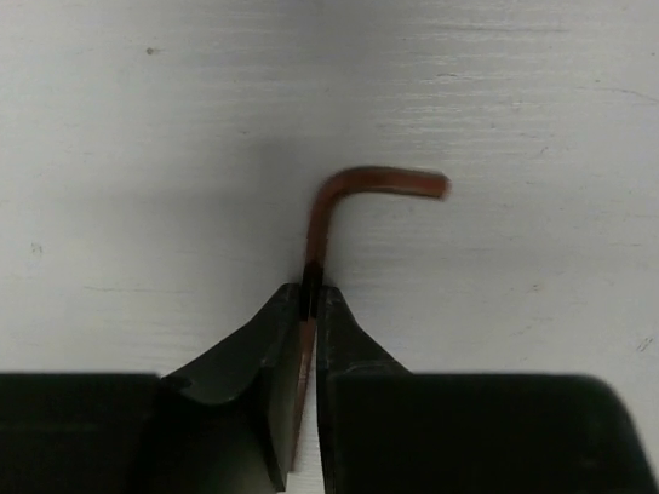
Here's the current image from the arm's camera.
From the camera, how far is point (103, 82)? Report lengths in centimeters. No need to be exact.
11 cm
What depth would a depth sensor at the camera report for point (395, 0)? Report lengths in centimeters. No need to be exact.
10 cm
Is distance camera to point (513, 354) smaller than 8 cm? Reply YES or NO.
NO
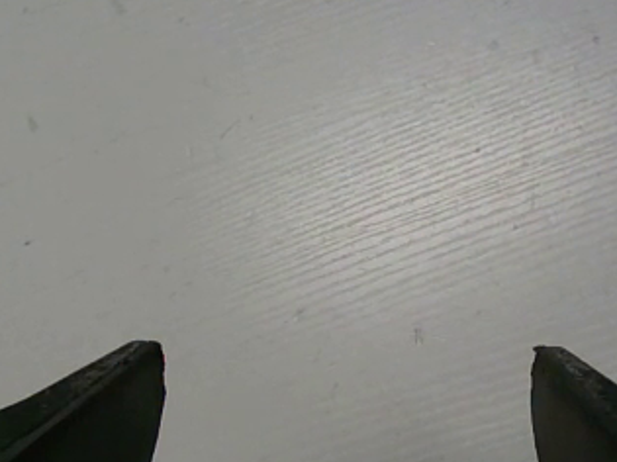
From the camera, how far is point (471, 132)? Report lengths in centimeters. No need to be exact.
31 cm
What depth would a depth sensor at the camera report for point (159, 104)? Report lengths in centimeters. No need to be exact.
34 cm
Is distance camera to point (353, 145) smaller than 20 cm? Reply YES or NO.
NO
